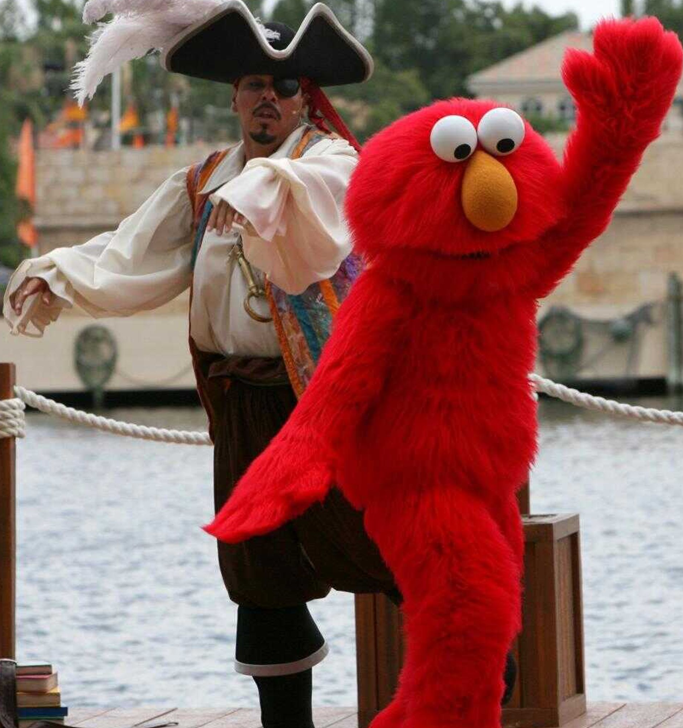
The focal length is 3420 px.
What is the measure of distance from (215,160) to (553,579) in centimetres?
128

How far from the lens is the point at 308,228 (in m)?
6.18

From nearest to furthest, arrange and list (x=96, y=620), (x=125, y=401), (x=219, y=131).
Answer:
(x=96, y=620) → (x=125, y=401) → (x=219, y=131)

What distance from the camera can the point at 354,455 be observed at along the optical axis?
5.92 m

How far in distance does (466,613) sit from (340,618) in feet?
34.5

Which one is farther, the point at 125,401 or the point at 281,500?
the point at 125,401

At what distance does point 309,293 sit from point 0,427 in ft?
5.35

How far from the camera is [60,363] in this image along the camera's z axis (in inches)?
2060

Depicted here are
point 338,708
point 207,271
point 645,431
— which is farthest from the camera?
point 645,431

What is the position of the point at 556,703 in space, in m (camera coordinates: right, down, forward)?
(0.47, 0.75, 7.53)

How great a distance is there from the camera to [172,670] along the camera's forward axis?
44.3ft

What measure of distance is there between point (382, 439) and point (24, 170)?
5641 cm

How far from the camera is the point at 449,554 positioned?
5.64 meters

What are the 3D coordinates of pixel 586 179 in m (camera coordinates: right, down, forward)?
(0.42, -0.32, 5.90)

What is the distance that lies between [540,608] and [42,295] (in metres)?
1.47

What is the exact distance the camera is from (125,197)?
60.7 m

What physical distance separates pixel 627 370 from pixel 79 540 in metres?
28.2

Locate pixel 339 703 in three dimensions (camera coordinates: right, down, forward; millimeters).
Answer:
(-8, 1116, 11252)

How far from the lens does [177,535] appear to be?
2461 cm

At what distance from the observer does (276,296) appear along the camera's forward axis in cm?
652

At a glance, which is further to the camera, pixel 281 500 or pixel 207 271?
pixel 207 271

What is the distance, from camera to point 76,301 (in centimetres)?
694
